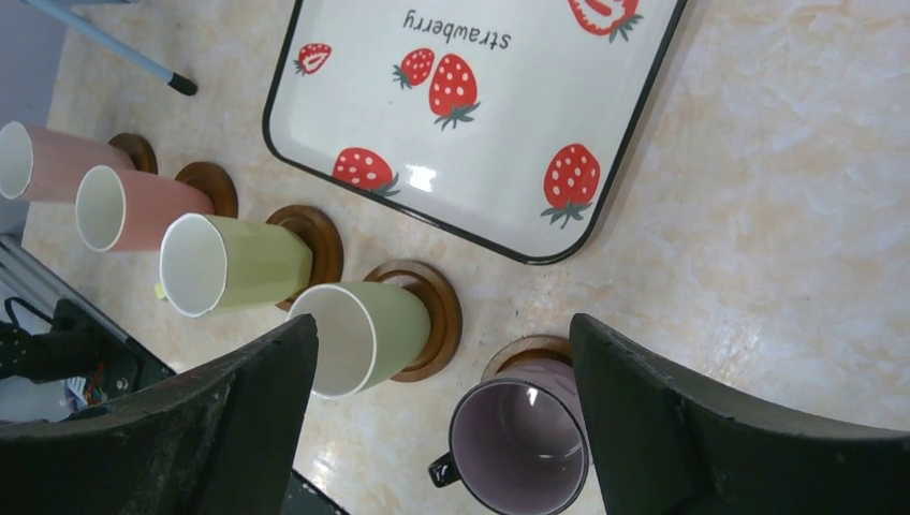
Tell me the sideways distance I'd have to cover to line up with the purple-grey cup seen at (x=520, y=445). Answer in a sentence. The lateral shift required before the jaws line up with the purple-grey cup seen at (x=520, y=445) is 56 mm right.
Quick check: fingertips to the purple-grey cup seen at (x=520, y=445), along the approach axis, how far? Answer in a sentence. Depth-wise, along the approach, the purple-grey cup seen at (x=520, y=445) lies in front of the fingers by 44 mm.
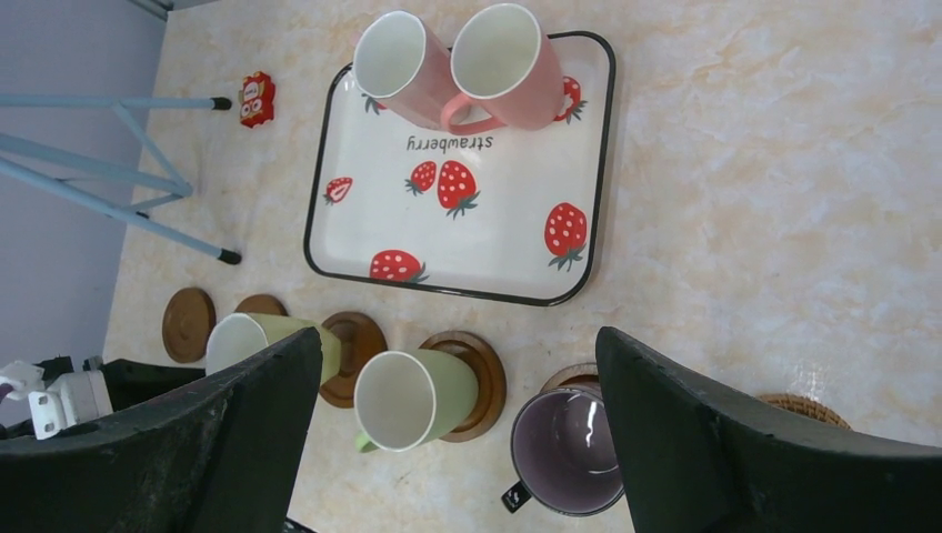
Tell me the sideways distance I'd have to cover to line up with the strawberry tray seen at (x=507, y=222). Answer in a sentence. The lateral shift required before the jaws line up with the strawberry tray seen at (x=507, y=222) is 41 mm right.
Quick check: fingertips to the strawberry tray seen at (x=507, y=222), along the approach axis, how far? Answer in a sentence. Depth-wise, along the approach, the strawberry tray seen at (x=507, y=222) lies in front of the fingers by 270 mm.
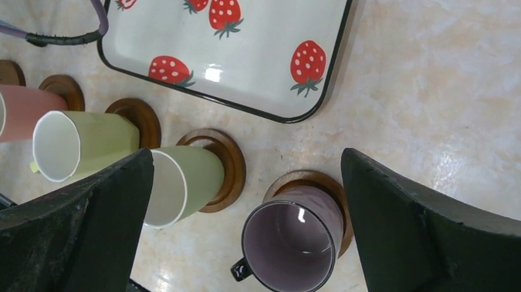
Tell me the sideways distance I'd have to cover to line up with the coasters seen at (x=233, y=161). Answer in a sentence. The lateral shift required before the jaws line up with the coasters seen at (x=233, y=161) is 24 mm left.
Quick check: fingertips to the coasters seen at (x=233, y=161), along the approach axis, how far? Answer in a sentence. Depth-wise, along the approach, the coasters seen at (x=233, y=161) lie in front of the fingers by 141 mm.
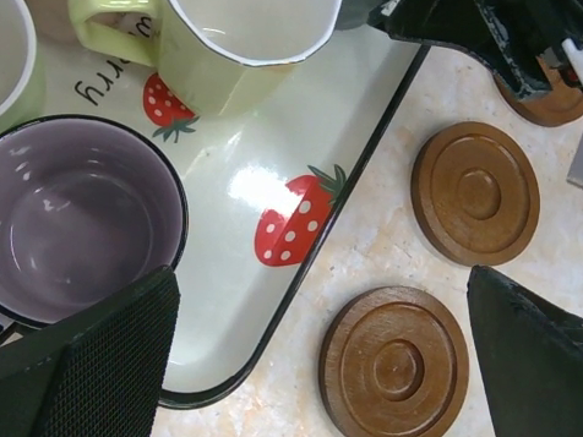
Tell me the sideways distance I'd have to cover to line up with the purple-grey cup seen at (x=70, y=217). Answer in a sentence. The lateral shift required before the jaws line up with the purple-grey cup seen at (x=70, y=217) is 138 mm left.
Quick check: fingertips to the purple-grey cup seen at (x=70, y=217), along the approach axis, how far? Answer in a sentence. Depth-wise, along the approach, the purple-grey cup seen at (x=70, y=217) lies in front of the fingers by 102 mm.
